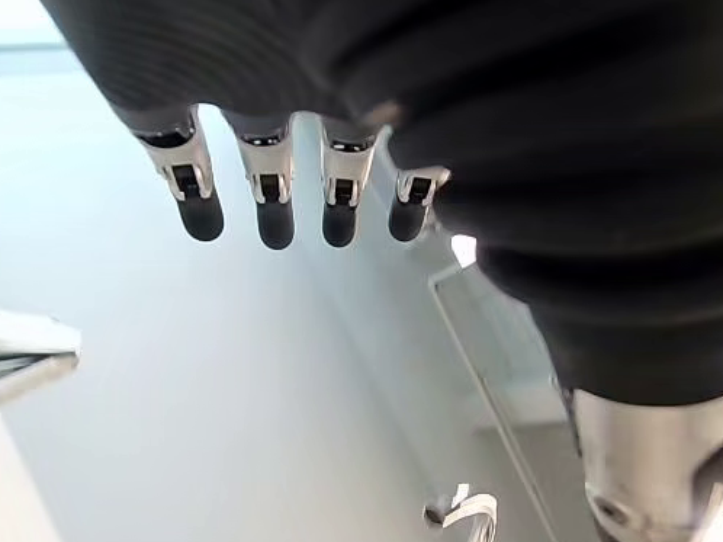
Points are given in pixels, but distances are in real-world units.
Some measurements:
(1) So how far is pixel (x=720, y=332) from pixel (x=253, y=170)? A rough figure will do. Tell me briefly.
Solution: Best guess: 5in.
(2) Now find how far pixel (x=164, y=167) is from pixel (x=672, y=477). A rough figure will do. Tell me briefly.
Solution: I get 6in.
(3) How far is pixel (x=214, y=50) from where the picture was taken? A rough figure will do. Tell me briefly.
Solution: It's roughly 3in from the lens.
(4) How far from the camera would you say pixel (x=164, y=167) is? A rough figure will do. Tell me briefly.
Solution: The depth is 5in.
